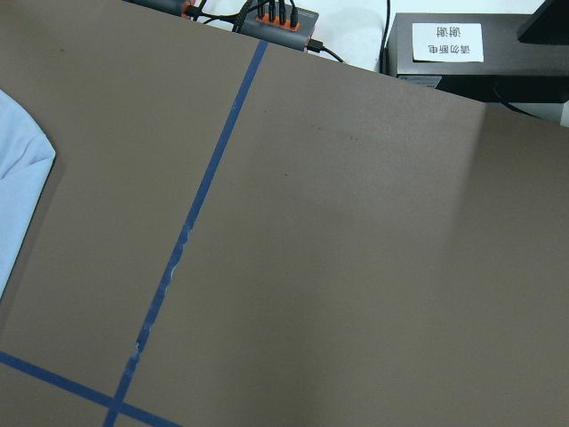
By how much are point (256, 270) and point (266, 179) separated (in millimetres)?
94

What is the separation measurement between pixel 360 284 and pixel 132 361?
9.17 inches

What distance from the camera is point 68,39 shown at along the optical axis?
47.0 cm

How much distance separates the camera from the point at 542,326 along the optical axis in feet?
1.26

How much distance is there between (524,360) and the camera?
1.244ft

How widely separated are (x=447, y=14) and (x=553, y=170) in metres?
0.22

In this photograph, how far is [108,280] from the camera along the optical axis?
41.3 centimetres

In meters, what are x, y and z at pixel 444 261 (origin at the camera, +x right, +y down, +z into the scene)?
(0.155, 0.049, 0.400)

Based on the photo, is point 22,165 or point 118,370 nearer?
point 118,370

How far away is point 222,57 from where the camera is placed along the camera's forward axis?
455mm

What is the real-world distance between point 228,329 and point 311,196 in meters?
0.15

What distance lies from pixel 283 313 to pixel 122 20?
0.38m

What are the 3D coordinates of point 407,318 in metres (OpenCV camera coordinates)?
(0.116, 0.102, 0.392)

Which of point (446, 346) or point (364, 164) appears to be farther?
point (364, 164)

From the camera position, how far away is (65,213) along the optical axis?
43.1 centimetres

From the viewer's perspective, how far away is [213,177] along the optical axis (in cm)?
42.9

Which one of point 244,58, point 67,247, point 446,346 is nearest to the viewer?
point 446,346

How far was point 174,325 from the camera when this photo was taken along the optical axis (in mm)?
401

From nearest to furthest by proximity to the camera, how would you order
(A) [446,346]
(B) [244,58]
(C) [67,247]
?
(A) [446,346] < (C) [67,247] < (B) [244,58]

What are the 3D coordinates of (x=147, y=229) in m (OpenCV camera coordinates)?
(-0.142, 0.017, 0.422)

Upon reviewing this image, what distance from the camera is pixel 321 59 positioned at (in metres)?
0.45

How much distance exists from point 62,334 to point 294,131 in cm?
31.0

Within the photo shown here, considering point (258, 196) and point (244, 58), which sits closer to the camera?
point (258, 196)
